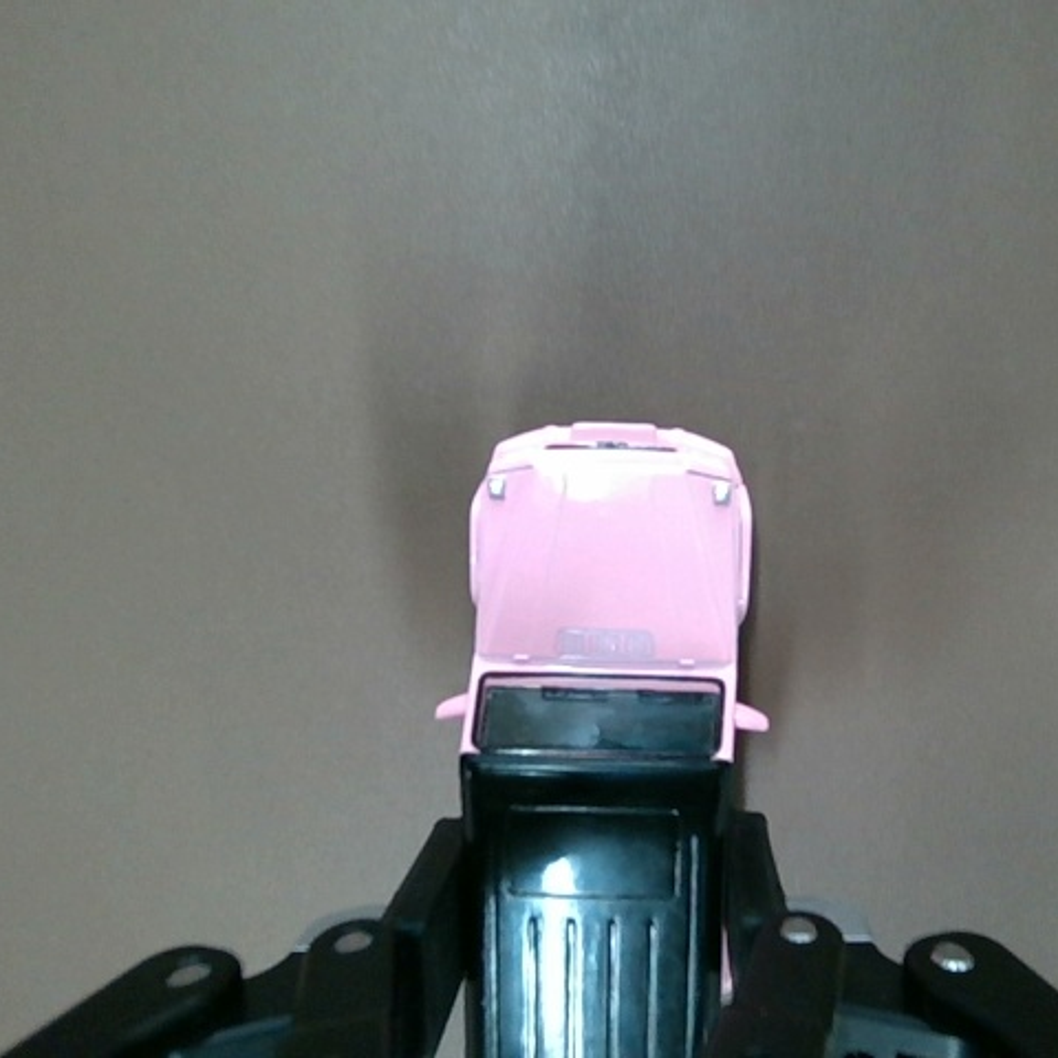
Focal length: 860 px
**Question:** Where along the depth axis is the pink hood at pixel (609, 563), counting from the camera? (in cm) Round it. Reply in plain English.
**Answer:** Measured from the camera, the pink hood at pixel (609, 563) is 15 cm away.

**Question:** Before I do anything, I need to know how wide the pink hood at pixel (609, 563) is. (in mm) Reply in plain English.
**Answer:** The span of the pink hood at pixel (609, 563) from edge to edge is 46 mm.

